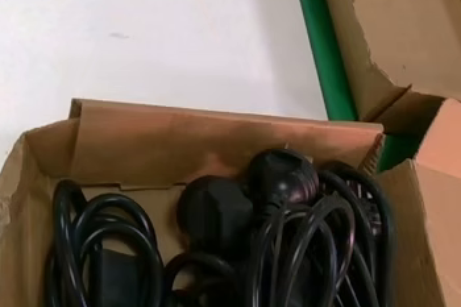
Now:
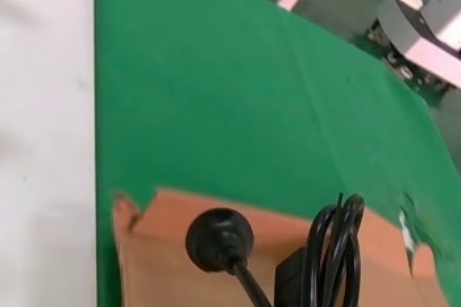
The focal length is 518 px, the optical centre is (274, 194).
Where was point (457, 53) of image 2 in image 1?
out of view
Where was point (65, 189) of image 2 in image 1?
out of view
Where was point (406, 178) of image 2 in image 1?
out of view
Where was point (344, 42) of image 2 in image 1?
out of view
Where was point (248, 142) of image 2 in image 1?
out of view
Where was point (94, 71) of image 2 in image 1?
out of view
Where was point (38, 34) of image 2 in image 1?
out of view
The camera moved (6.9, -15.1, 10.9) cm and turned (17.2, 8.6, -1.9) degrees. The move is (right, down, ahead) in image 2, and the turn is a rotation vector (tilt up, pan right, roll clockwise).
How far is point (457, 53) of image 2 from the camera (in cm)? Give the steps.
Match in image 1: out of view, so can't triangulate
Depth ≈ 297.0 cm
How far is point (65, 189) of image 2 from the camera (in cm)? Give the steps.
Match in image 1: out of view, so can't triangulate
Depth ≈ 39.0 cm
